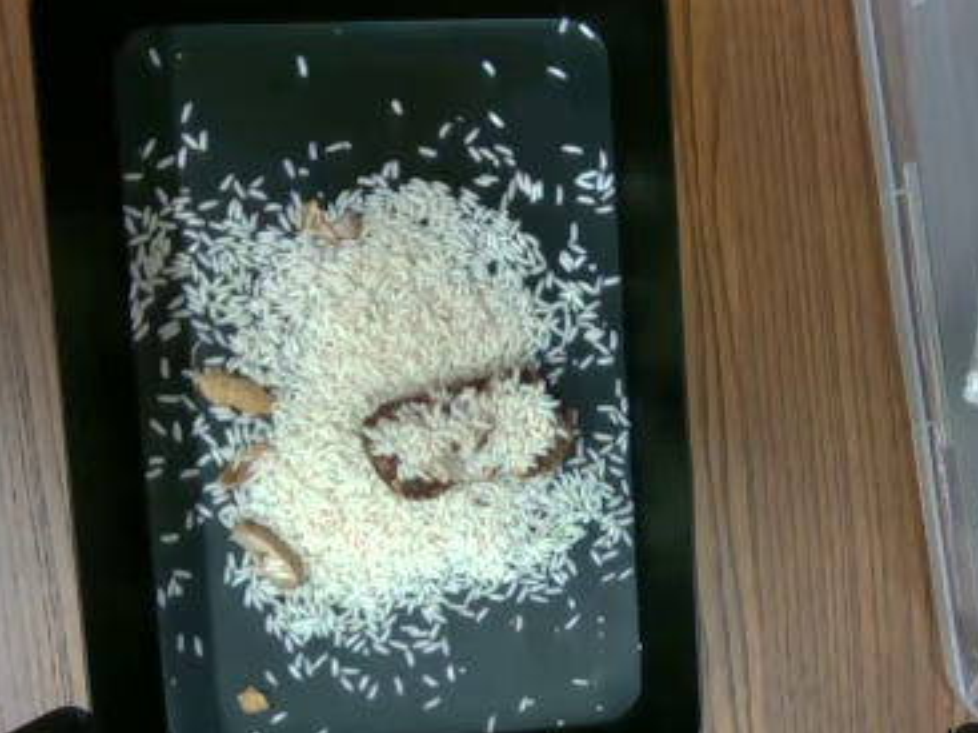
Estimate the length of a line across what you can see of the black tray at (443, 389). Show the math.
Real span ≈ 21.0 cm
Opposite edges: (64, 411), (682, 376)
Span in pixels = √((682 - 64)² + (411 - 376)²) = 619 px
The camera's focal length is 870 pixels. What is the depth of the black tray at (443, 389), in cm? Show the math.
Depth = focal length × real span / span in pixels = 870 × 21.0 / 619 = 29.5 cm
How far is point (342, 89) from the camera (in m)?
0.291
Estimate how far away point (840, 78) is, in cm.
31.6
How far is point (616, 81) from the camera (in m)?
0.302
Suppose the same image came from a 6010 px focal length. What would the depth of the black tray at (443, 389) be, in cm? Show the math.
Depth = focal length × real span / span in pixels = 6010 × 21.0 / 619 = 203.9 cm
